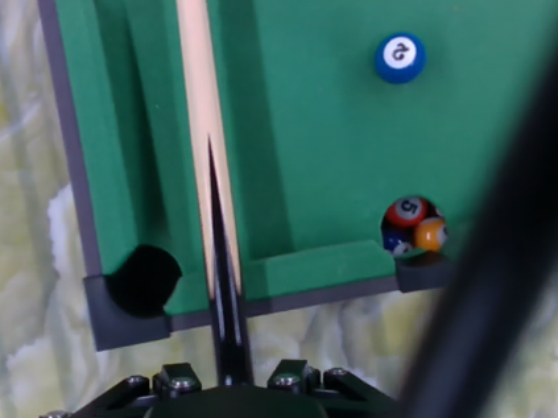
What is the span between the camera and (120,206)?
293 millimetres

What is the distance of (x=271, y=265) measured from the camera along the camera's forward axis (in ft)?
0.985

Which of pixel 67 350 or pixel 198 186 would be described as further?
pixel 67 350

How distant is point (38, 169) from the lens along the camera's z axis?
36.1 cm

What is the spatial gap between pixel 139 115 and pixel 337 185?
11.0 cm

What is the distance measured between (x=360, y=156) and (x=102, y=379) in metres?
0.209

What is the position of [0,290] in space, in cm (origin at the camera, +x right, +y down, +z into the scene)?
(-17.3, 5.1, 36.1)

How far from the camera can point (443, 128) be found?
12.54 inches

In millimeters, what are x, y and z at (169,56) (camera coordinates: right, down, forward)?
(-57, -80, 309)

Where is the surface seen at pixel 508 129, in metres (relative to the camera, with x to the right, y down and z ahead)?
(0.119, -0.041, 0.320)

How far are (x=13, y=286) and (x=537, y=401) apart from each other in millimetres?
333

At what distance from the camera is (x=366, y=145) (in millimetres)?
317

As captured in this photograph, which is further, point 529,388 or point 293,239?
point 529,388

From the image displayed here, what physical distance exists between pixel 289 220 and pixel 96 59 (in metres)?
0.127

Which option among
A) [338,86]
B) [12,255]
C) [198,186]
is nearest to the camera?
[198,186]

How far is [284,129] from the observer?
0.314 meters

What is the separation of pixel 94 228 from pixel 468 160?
19.6 centimetres

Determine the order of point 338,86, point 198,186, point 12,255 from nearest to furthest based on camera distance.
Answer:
point 198,186 → point 338,86 → point 12,255

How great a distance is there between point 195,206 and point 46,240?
114 millimetres

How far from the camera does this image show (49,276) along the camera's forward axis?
14.27 inches

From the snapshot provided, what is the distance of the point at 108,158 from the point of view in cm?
29.0

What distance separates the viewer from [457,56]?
318mm

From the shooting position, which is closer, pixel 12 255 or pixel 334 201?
pixel 334 201
